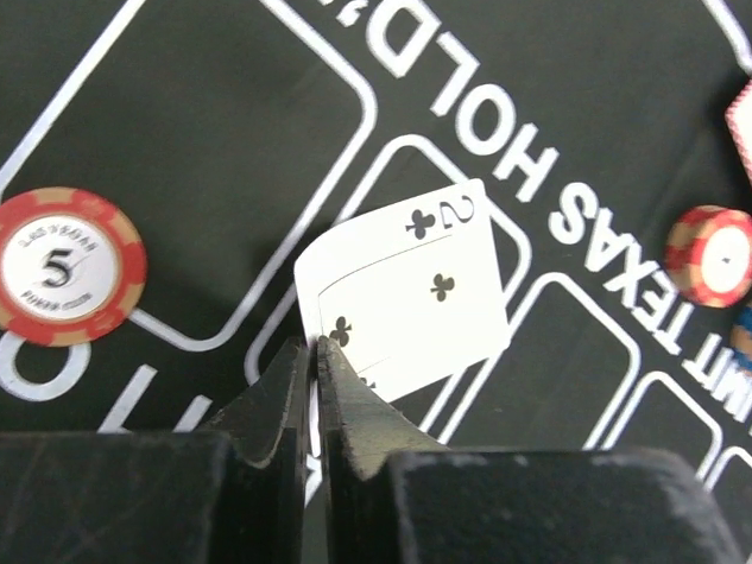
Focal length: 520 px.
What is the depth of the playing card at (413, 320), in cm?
17.6
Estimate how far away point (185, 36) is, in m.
0.13
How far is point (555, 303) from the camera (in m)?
0.19
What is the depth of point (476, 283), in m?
0.17
